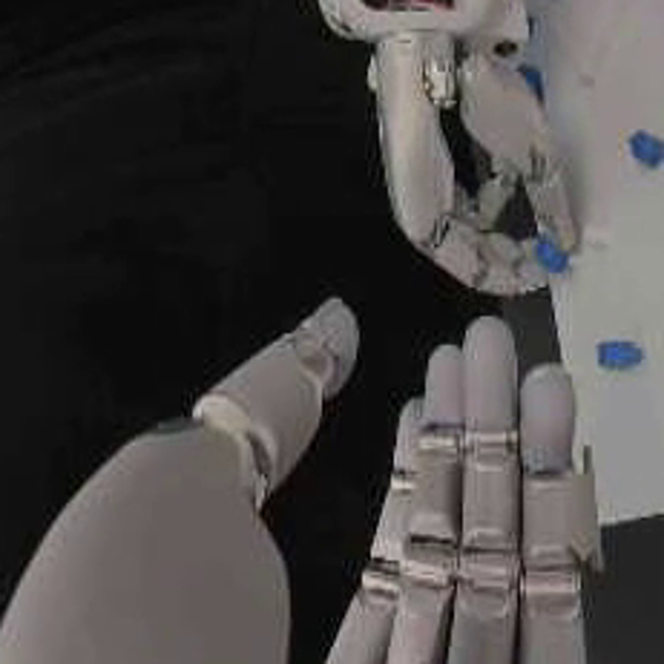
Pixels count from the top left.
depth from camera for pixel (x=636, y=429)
I'd say 8.1 inches.
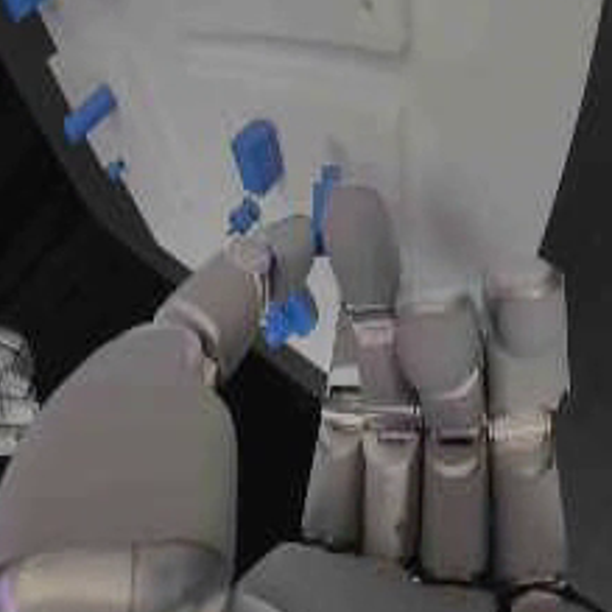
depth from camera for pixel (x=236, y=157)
I'd say 5.7 inches.
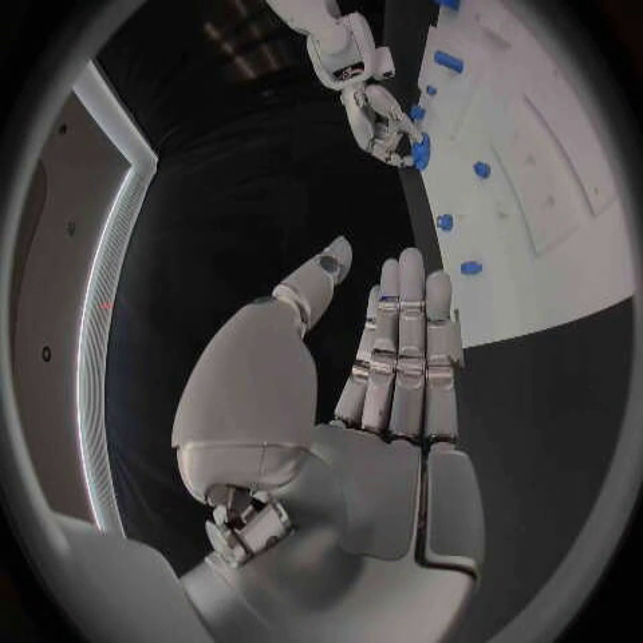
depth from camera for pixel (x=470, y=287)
I'd say 8.0 inches.
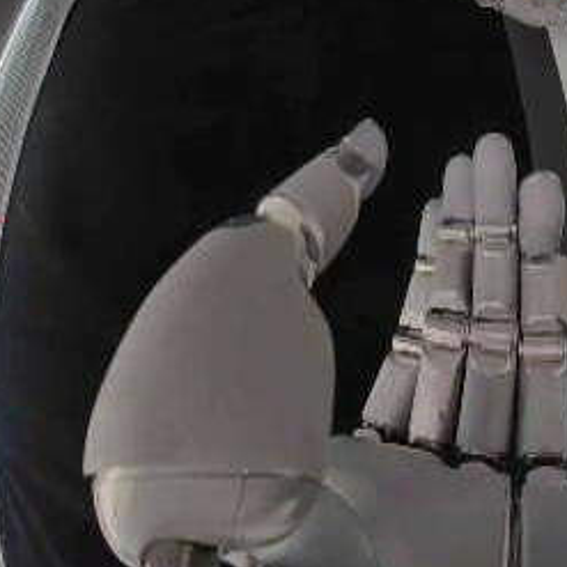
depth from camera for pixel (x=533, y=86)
I'd say 12.5 inches.
